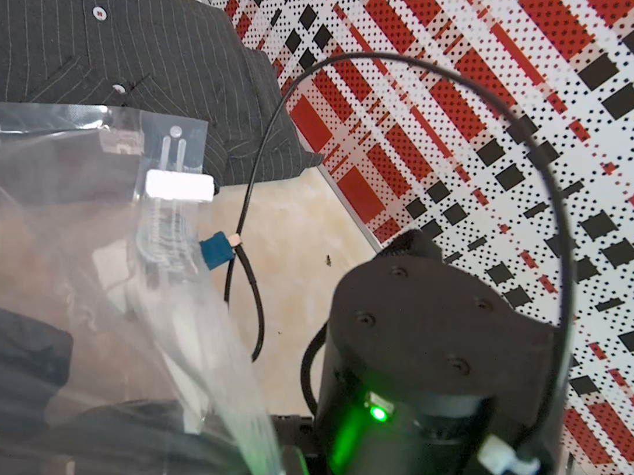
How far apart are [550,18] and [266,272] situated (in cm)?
32.2

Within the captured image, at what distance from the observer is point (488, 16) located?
0.395 m

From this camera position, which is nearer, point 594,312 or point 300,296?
point 300,296

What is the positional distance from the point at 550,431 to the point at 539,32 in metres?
0.377

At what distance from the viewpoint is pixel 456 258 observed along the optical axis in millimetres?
489

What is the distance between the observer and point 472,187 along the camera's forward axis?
1.488 feet

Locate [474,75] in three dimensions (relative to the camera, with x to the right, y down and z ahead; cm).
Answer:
(15.4, -15.1, 41.9)

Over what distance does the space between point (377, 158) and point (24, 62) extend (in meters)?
0.374

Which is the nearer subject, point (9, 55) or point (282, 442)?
point (282, 442)

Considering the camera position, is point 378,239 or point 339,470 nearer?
point 339,470

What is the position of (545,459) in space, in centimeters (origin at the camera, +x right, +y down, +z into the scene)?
(5.6, 5.2, 10.4)

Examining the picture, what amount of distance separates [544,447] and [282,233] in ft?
0.966

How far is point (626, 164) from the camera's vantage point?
378 mm

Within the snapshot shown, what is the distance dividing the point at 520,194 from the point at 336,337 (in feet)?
1.251

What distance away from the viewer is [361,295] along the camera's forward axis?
123 mm

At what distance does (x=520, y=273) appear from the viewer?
17.97 inches

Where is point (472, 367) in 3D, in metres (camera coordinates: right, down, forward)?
(0.040, 0.032, 0.108)

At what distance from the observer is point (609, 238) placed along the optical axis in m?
0.401

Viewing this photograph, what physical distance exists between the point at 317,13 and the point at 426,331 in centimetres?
46.4

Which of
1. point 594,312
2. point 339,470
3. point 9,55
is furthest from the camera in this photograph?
point 594,312

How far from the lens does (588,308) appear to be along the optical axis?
431mm

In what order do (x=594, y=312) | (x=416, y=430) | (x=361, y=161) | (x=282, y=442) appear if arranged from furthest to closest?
(x=361, y=161) > (x=594, y=312) > (x=282, y=442) > (x=416, y=430)

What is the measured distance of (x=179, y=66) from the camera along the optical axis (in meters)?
0.375
